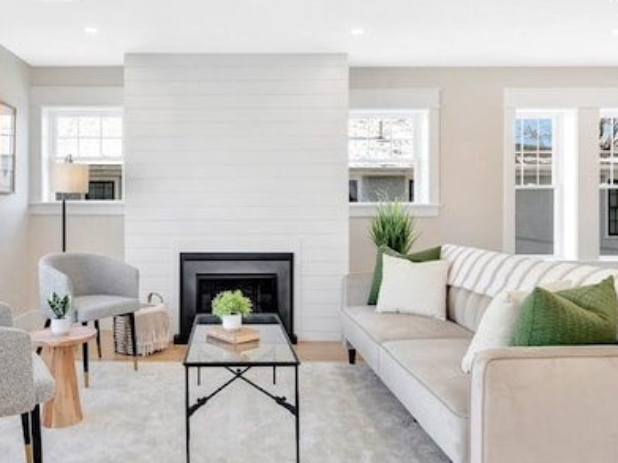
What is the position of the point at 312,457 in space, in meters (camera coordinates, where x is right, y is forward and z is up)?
(0.00, 2.53, -0.99)

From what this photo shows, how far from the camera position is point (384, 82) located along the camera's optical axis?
531 centimetres

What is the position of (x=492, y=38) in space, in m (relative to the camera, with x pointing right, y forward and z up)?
(1.39, 4.50, 1.49)

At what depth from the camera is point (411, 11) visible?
3825 mm

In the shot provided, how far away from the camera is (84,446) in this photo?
252 cm

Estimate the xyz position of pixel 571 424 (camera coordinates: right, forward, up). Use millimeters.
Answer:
(815, 1923, -606)

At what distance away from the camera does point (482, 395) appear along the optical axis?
6.21 feet

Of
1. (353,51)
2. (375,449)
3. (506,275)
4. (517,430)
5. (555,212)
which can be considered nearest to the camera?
(517,430)

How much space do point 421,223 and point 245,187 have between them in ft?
5.69

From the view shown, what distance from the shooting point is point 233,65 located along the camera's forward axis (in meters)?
4.65

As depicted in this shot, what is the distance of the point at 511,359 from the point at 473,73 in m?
4.09

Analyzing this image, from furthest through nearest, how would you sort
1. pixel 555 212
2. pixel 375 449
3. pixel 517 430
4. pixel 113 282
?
pixel 555 212 > pixel 113 282 > pixel 375 449 > pixel 517 430

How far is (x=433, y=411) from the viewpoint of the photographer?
7.33 ft

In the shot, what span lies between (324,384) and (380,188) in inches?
93.8

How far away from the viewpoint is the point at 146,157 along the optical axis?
459 centimetres

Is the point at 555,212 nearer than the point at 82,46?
No

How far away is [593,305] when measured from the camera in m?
2.22

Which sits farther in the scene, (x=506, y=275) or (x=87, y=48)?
(x=87, y=48)

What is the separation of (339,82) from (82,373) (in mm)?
3043

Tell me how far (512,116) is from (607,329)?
12.2 feet

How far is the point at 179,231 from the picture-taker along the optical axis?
4675 mm

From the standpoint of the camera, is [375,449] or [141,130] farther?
[141,130]

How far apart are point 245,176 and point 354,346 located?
5.81 ft
